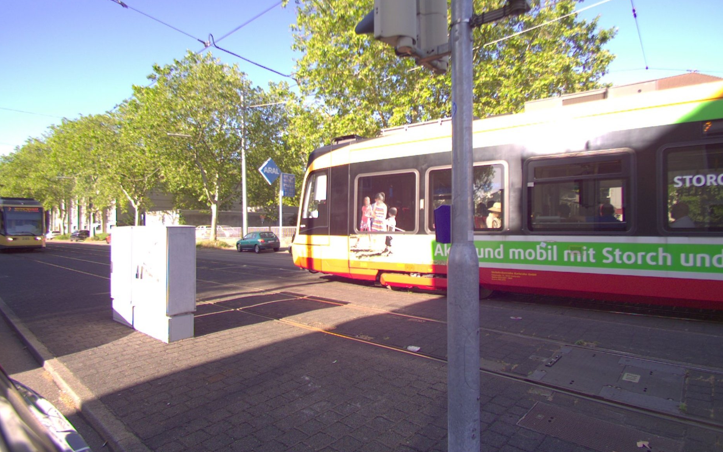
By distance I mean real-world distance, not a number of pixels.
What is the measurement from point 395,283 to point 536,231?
315 cm

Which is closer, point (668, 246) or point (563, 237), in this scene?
point (668, 246)

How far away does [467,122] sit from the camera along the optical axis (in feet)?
6.12

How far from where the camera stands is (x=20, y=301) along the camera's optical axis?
7.80m

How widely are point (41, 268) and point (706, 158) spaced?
64.6 feet

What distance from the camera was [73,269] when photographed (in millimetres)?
14180

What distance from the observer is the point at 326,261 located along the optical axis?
30.2 ft

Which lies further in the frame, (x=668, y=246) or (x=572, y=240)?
(x=572, y=240)

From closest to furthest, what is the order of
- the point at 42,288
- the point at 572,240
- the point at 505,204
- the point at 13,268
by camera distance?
the point at 572,240
the point at 505,204
the point at 42,288
the point at 13,268

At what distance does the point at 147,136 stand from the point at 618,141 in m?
30.1

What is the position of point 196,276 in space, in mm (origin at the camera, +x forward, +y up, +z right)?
(4923, -622, -2091)

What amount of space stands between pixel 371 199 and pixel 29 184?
7091 centimetres

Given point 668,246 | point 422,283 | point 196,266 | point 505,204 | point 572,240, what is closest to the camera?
point 196,266

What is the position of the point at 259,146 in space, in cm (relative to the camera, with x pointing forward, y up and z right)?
(3338, 664, -880)

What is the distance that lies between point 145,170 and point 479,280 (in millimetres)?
35775

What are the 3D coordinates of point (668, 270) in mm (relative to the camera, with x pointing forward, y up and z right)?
(5448, -597, 4275)

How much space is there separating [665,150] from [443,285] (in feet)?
12.8

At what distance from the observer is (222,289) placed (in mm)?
9042

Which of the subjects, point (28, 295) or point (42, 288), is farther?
point (42, 288)

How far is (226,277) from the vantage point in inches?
437

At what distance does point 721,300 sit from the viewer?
516 centimetres

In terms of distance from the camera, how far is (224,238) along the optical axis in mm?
36299

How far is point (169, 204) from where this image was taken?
68110 millimetres
